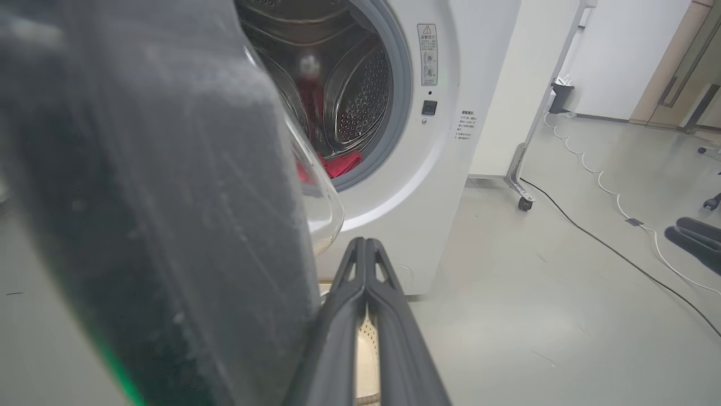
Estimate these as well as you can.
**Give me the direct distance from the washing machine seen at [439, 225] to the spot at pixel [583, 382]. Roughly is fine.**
17 inches.

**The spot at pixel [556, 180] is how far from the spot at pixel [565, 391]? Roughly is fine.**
41 inches.

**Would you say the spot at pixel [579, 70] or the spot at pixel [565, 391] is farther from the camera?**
The spot at pixel [579, 70].

